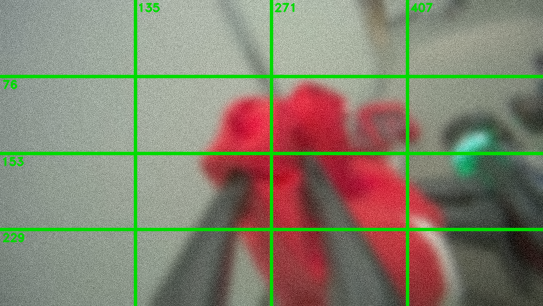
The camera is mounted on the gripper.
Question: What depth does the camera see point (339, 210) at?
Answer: The camera depth at point (339, 210) is 7.5 cm.

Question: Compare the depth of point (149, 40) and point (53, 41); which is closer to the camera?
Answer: Of point (149, 40) and point (53, 41), the camera is closer to point (53, 41).

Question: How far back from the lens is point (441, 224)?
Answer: In this image, the depth of point (441, 224) is roughly 9.9 cm.

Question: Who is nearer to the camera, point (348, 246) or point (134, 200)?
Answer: Measured from the camera, the closer of point (348, 246) and point (134, 200) is point (348, 246).

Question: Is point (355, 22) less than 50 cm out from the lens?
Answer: no

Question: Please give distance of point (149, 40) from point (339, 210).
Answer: The real-world distance between point (149, 40) and point (339, 210) is approximately 55.3 cm.

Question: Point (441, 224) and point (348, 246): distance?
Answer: The direct distance between point (441, 224) and point (348, 246) works out to 7.1 cm.

